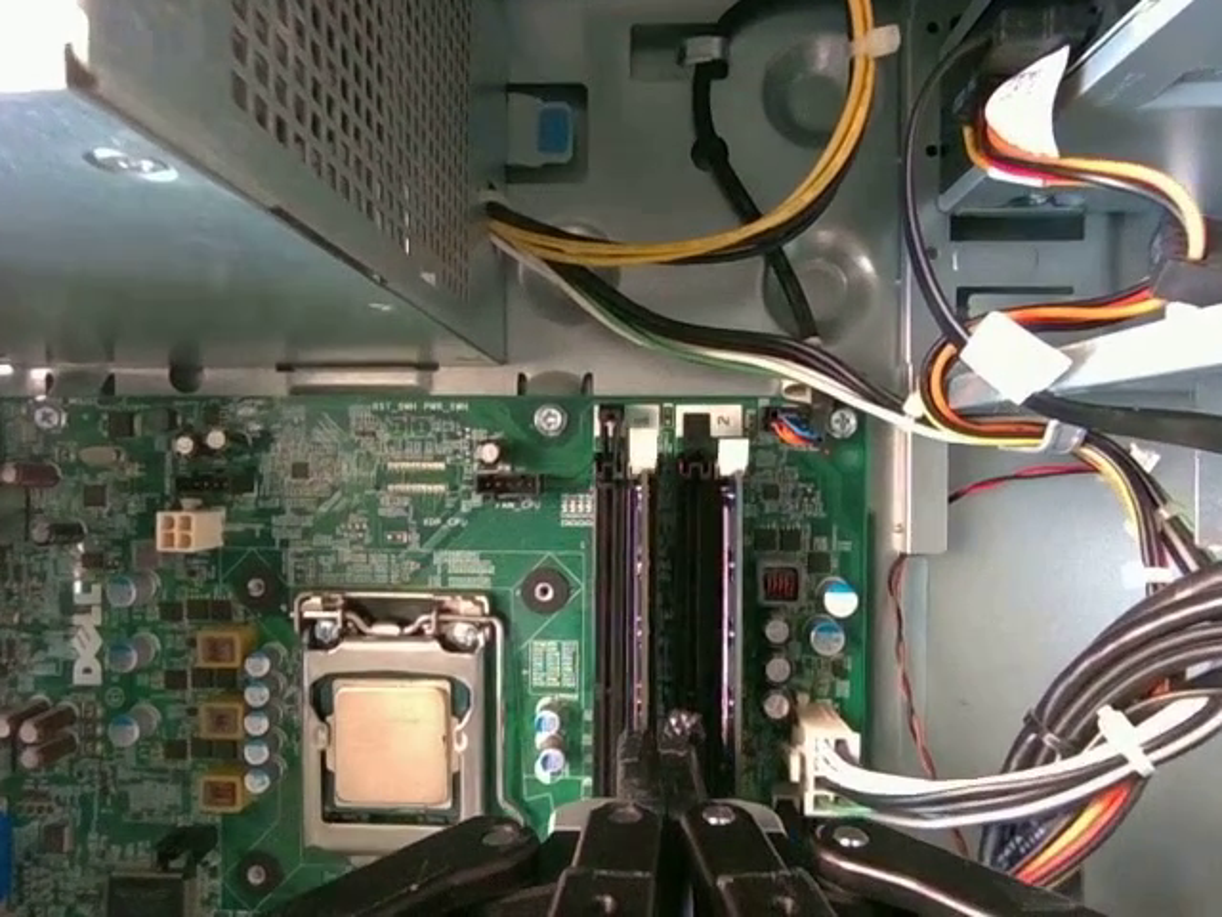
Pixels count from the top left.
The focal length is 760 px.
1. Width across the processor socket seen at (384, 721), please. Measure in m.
0.031 m
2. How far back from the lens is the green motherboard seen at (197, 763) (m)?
0.195 m
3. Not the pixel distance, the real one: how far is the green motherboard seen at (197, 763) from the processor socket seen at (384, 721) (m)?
0.054 m
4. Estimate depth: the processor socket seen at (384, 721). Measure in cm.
18.8 cm
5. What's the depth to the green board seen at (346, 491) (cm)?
19.4 cm
